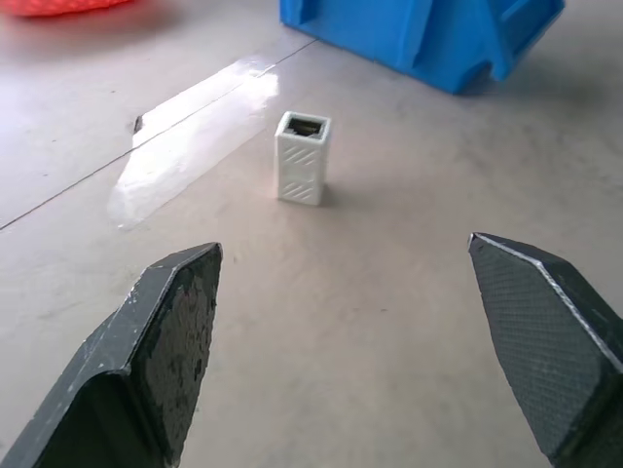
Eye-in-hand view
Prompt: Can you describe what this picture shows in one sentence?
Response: Two dark, worn gripper fingers are open above a pale surface where a small white rectangular piece with an opening in its top stands, with part of a blue object and something red at the top edge.

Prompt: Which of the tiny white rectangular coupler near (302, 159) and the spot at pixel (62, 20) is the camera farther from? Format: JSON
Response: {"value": "spot at pixel (62, 20)"}

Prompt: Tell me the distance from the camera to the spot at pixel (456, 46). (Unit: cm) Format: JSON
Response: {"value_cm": 20.7}

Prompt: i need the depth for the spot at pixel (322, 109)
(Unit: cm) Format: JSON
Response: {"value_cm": 21.3}

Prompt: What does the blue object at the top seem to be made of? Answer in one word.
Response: Plastic

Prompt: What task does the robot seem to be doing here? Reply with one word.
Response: Grasping

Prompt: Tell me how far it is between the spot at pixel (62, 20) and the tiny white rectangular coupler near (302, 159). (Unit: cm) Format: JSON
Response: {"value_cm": 23.4}

